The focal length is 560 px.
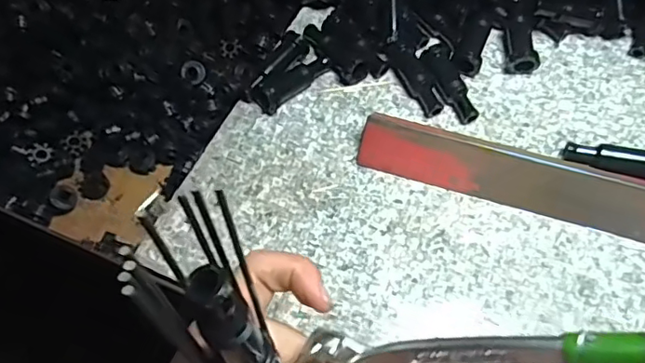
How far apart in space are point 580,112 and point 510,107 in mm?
54

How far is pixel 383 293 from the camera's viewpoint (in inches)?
13.95

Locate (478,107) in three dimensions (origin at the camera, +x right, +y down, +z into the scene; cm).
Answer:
(12.2, -5.8, 43.5)

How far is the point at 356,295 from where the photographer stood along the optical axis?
13.94 inches

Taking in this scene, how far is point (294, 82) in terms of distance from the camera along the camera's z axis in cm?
44.3

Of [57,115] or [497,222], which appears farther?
[57,115]

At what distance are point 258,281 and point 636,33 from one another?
404 mm

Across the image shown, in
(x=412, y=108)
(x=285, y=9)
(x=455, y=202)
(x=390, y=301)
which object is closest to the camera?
(x=390, y=301)

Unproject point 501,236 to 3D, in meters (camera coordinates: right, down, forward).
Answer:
(0.120, 0.037, 0.374)

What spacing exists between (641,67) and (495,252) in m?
0.221

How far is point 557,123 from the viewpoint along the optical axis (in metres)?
0.425

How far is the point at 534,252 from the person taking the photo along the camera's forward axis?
36.8 cm

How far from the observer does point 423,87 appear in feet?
1.409

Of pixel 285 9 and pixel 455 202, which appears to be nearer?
pixel 455 202

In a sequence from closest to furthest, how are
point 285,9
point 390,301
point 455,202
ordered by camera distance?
point 390,301 < point 455,202 < point 285,9

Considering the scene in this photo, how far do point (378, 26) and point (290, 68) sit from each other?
78mm

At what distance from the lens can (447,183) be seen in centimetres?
39.4

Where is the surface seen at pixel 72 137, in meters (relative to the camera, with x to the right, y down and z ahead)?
(-0.194, -0.034, 0.437)

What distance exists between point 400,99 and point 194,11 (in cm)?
19.5

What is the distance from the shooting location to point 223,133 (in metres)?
0.422

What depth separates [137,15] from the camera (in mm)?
465

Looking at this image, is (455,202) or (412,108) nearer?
(455,202)

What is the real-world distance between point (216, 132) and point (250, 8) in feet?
0.405
